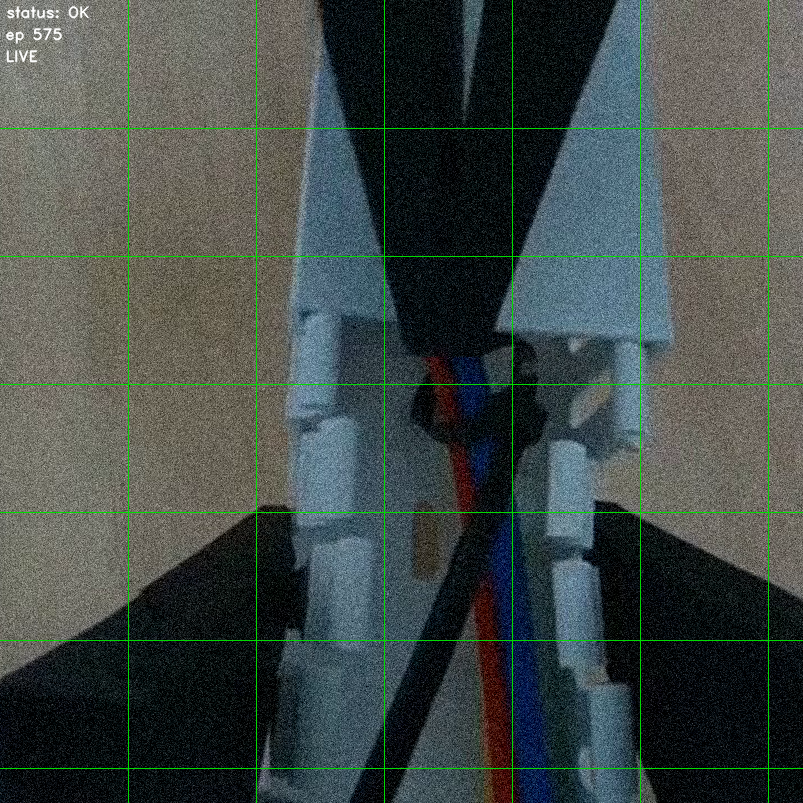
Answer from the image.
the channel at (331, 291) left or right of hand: Left
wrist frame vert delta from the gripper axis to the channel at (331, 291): Up 3.7 centimeters
